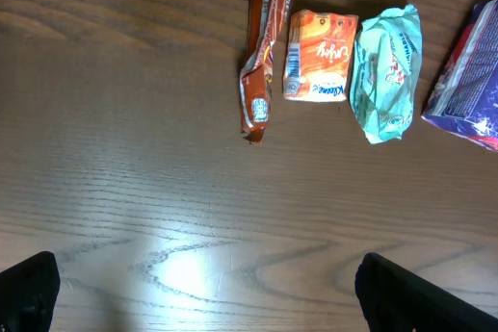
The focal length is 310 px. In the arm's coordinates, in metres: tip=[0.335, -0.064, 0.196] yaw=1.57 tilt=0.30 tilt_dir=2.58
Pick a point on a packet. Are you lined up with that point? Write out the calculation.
Packet: pixel (389, 38)
Going straight down, the gripper lands at: (170, 151)
Gap right in the picture: about 0.178 m
Gap up in the picture: about 0.100 m
Picture right, in the arm's axes = (cos(yaw), sin(yaw)) = (cos(1.57), sin(1.57)) = (0.001, 1.000)
Picture up, in the arm's axes = (-sin(yaw), cos(yaw)) = (-1.000, 0.001)
Move = gap right * picture right + gap up * picture up = 0.178 * (0.001, 1.000) + 0.100 * (-1.000, 0.001) = (-0.100, 0.178) m
Goal = tip + move = (0.335, -0.064) + (-0.100, 0.178) = (0.235, 0.114) m
Length of the move = sqrt((-0.100)^2 + 0.178^2) = 0.204 m
Lined up (within 0.02 m)? 0.204 >= 0.02, so no
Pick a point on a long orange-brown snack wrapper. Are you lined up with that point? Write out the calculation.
Long orange-brown snack wrapper: pixel (269, 3)
Going straight down, the gripper lands at: (170, 151)
Gap right in the picture: about 0.078 m
Gap up in the picture: about 0.125 m
Picture right, in the arm's axes = (cos(yaw), sin(yaw)) = (cos(1.57), sin(1.57)) = (0.001, 1.000)
Picture up, in the arm's axes = (-sin(yaw), cos(yaw)) = (-1.000, 0.001)
Move = gap right * picture right + gap up * picture up = 0.078 * (0.001, 1.000) + 0.125 * (-1.000, 0.001) = (-0.125, 0.078) m
Goal = tip + move = (0.335, -0.064) + (-0.125, 0.078) = (0.210, 0.014) m
Length of the move = sqrt((-0.125)^2 + 0.078^2) = 0.147 m
Lined up (within 0.02 m)? 0.147 >= 0.02, so no
